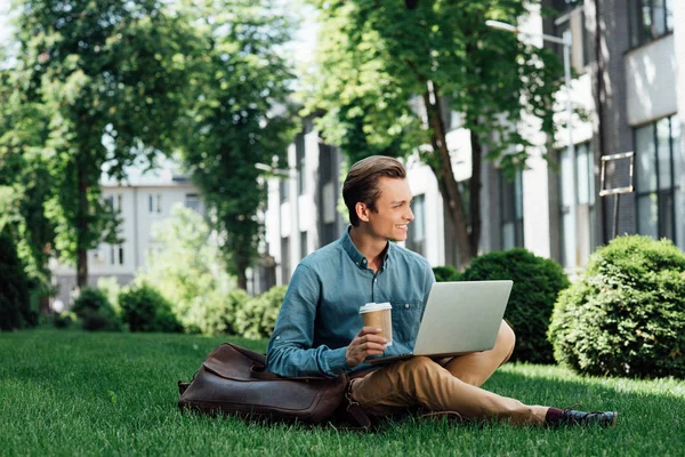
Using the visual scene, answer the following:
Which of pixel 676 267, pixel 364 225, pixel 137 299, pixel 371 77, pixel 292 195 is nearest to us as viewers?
pixel 364 225

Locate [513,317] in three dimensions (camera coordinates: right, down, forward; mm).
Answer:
(2144, 1112, 13008)

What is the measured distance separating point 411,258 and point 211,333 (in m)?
24.1

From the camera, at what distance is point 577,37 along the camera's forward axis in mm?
24250

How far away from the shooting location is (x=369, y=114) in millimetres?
21172

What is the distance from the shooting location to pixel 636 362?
10242 mm

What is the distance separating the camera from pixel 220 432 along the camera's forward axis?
5340 millimetres

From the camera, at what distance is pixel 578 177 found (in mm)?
24297

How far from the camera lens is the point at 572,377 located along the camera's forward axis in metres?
10.2

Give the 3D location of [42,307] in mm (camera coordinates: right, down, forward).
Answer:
(-12501, 3310, 43188)

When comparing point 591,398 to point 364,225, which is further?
point 591,398

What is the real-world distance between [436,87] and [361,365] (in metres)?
15.0

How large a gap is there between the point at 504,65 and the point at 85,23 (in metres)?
12.8

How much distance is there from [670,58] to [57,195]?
61.7ft

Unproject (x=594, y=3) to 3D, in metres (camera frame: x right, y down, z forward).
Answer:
(5.56, -4.96, 22.88)

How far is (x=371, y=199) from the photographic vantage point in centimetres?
578

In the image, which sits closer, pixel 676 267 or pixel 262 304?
pixel 676 267

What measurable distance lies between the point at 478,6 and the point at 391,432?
14.4 meters

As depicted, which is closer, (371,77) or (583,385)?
(583,385)

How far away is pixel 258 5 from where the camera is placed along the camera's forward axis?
1561 inches

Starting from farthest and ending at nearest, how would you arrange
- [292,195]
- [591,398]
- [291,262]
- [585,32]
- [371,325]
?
[291,262] → [292,195] → [585,32] → [591,398] → [371,325]

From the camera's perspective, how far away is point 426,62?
1886 cm

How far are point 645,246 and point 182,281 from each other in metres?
45.0
